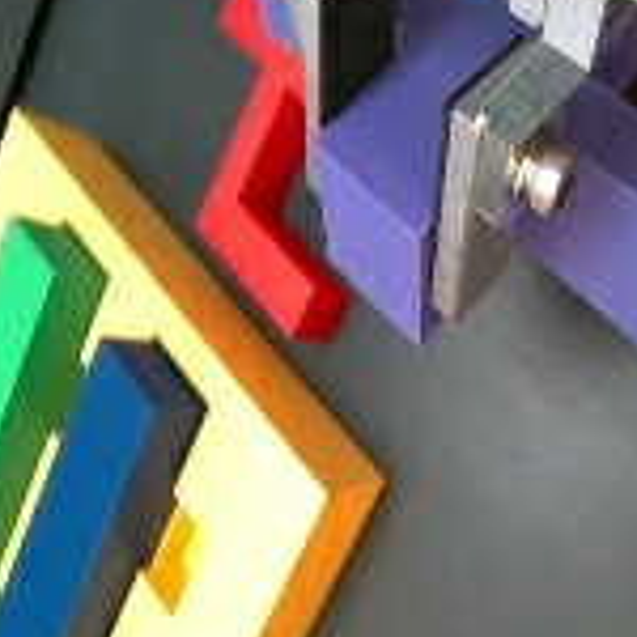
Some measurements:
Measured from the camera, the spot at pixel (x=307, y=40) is 14.5 centimetres away.
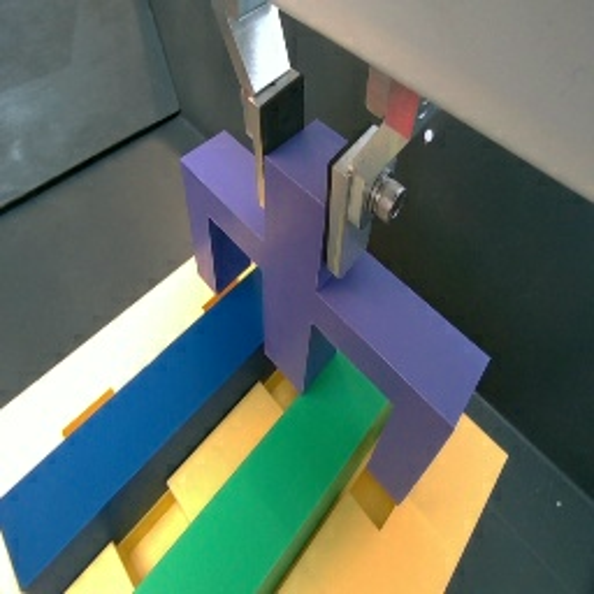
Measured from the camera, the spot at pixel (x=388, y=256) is 32.0 centimetres away.
